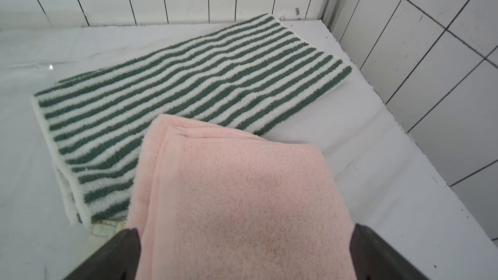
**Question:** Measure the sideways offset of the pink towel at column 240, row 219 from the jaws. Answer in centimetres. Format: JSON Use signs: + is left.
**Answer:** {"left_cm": 0.6}

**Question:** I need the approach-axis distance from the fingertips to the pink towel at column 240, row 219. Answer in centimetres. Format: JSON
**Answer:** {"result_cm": 5.6}

